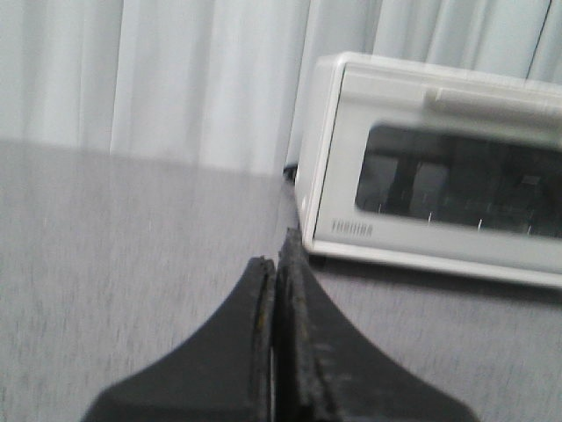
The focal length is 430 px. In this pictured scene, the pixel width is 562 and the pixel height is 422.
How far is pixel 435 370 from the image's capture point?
0.31 meters

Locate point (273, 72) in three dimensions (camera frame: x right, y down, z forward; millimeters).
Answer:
(-14, -205, 744)

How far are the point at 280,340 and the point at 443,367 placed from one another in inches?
10.22

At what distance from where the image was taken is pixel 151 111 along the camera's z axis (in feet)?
2.47

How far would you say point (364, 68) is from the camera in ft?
1.23

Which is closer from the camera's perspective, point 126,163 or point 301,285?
point 301,285

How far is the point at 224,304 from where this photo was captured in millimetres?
92

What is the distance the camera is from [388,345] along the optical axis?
33.1 centimetres

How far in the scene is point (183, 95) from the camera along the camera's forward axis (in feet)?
2.45

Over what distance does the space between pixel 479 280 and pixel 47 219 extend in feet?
1.55

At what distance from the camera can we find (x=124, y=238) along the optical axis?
44.4cm

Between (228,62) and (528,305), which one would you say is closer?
(528,305)

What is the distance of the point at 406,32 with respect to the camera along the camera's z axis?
28.73 inches

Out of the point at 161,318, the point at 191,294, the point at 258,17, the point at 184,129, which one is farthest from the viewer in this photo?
the point at 184,129

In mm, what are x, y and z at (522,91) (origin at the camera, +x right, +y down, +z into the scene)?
(209, -86, 377)

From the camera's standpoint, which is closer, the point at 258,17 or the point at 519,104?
the point at 519,104

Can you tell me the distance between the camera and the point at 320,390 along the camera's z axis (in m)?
0.06

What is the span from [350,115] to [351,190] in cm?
7.0

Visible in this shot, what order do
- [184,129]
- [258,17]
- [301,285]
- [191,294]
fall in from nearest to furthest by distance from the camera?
1. [301,285]
2. [191,294]
3. [258,17]
4. [184,129]

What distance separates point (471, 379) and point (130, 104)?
0.65 metres

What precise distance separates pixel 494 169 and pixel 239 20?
1.602ft

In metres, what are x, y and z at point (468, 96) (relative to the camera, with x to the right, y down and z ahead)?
(0.159, -0.081, 0.370)

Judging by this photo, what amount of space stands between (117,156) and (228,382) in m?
0.77
